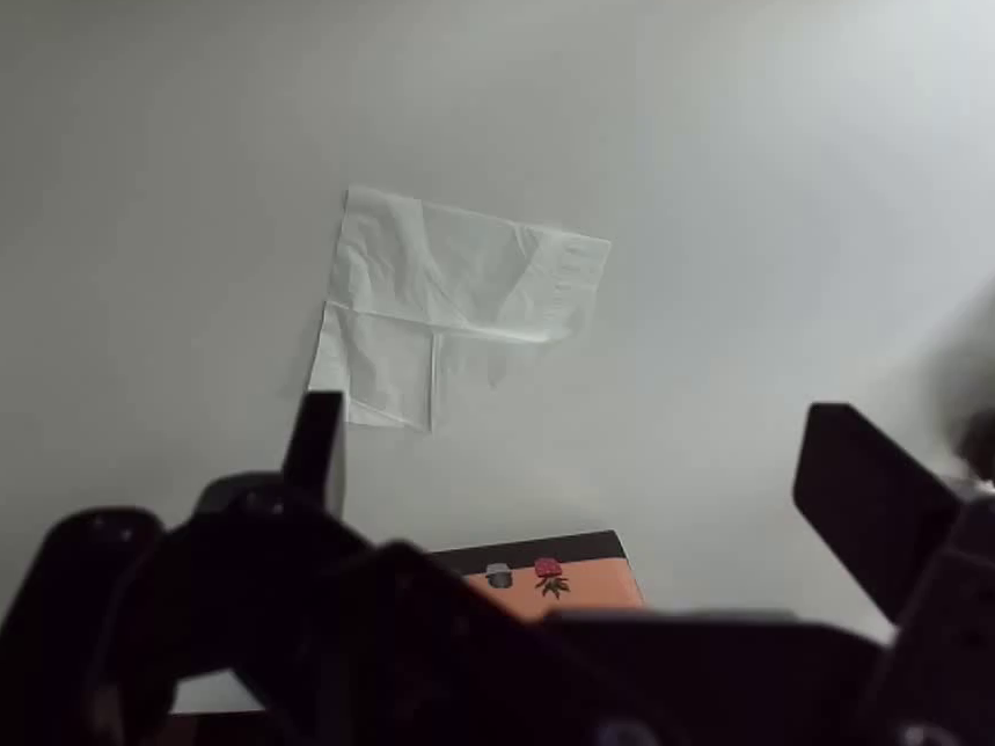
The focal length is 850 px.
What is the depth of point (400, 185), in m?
0.649
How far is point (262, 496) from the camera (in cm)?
11.5
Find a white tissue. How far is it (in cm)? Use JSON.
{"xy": [462, 286], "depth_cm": 69.1}
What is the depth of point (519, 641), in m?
0.084
